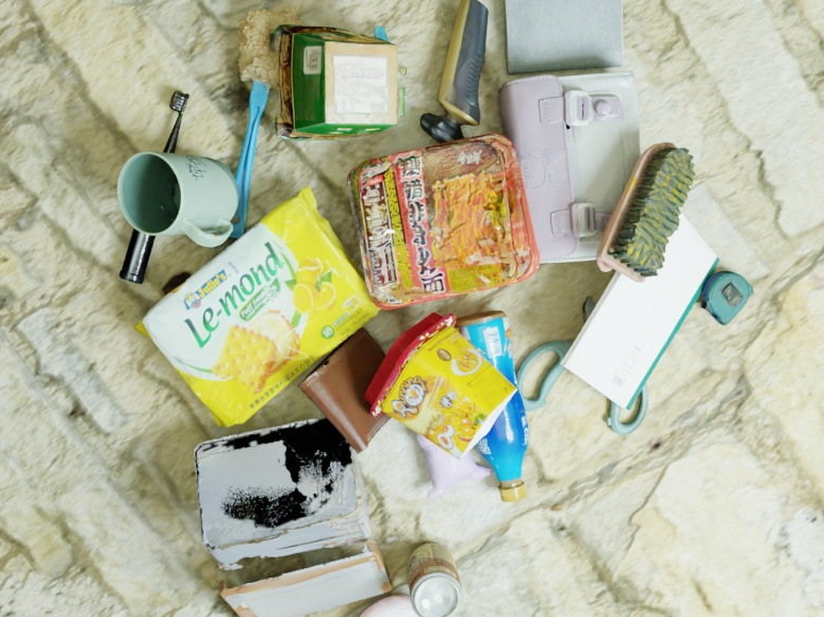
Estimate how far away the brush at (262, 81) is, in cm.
105.9
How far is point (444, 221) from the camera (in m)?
1.01
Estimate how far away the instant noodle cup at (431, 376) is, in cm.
104.3
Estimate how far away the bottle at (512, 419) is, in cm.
111.3
